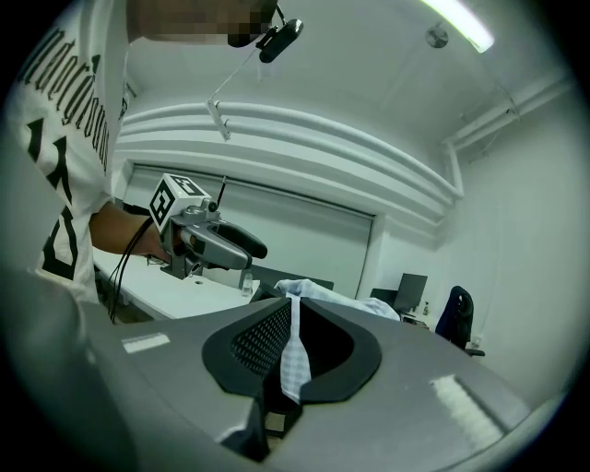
The spot at (210, 215) appears at a camera distance of 20.4 centimetres.
Measured from the camera, the spot at (412, 322) sits behind the spot at (184, 296) by 22.6 centimetres.
The camera's distance to the spot at (348, 250) comes out to 145.9 centimetres.
The distance of the spot at (184, 296) from the spot at (348, 250) is about 150.4 centimetres.
For the spot at (307, 119) versus the spot at (258, 171), the deeper object is the spot at (258, 171).
The distance from the camera to the spot at (272, 115) is 73.1 centimetres.
Between the spot at (258, 171) and the spot at (307, 119), the distance is 68.2 centimetres.
